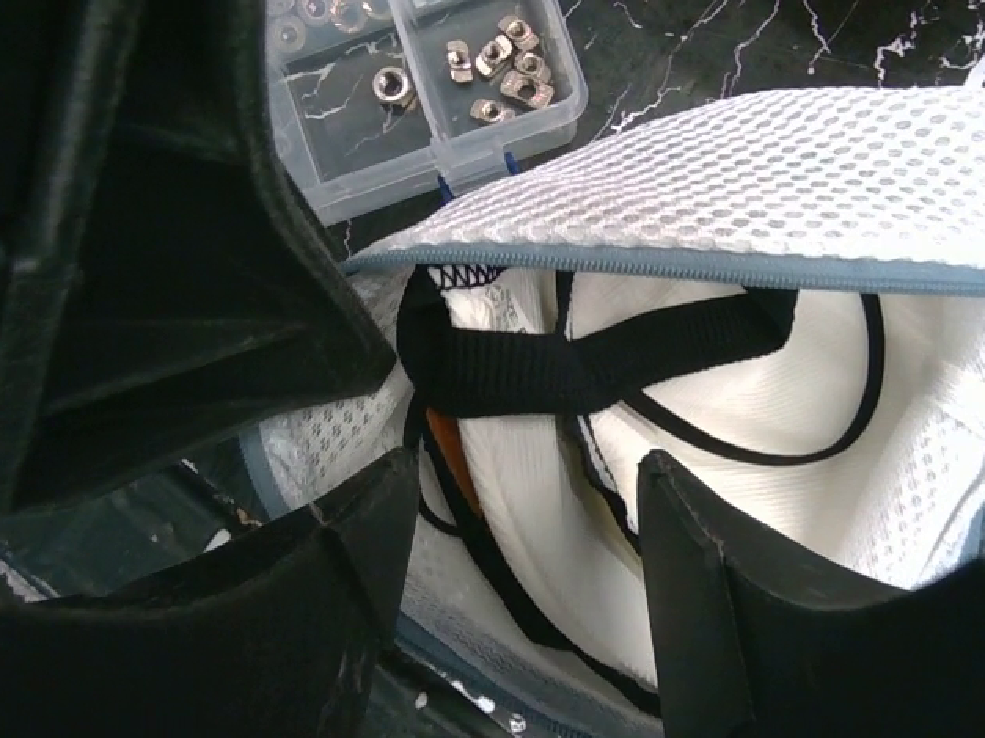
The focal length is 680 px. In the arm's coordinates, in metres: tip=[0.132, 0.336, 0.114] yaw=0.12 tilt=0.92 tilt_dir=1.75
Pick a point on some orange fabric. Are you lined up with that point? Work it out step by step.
Orange fabric: at (443, 427)
Spot straight below the gripper: (524, 463)
Offset right in the image: about -0.017 m
Offset up in the image: about 0.008 m
Image right, in the arm's axes = (cos(yaw), sin(yaw)) = (cos(0.12), sin(0.12)) = (0.993, 0.120)
Image up, in the arm's axes = (-sin(yaw), cos(yaw)) = (-0.120, 0.993)
Move = offset right * image right + offset up * image up = -0.017 * (0.993, 0.120) + 0.008 * (-0.120, 0.993) = (-0.018, 0.006) m
Target = tip + move = (0.132, 0.336) + (-0.018, 0.006) = (0.114, 0.342) m
Distance to move = sqrt((-0.018)^2 + 0.006^2) = 0.019 m
Lined up (within 0.02 m)? 0.019 < 0.02, so yes
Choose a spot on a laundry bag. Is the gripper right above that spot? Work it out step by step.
Laundry bag: at (838, 322)
Spot straight below the gripper: (524, 463)
Offset right in the image: about 0.092 m
Offset up in the image: about 0.039 m
Image right, in the arm's axes = (cos(yaw), sin(yaw)) = (cos(0.12), sin(0.12)) = (0.993, 0.120)
Image up, in the arm's axes = (-sin(yaw), cos(yaw)) = (-0.120, 0.993)
Move = offset right * image right + offset up * image up = 0.092 * (0.993, 0.120) + 0.039 * (-0.120, 0.993) = (0.087, 0.050) m
Target = tip + move = (0.132, 0.336) + (0.087, 0.050) = (0.219, 0.386) m
Distance to move = sqrt(0.087^2 + 0.050^2) = 0.100 m
Lined up (within 0.02 m)? 0.100 >= 0.02, so no
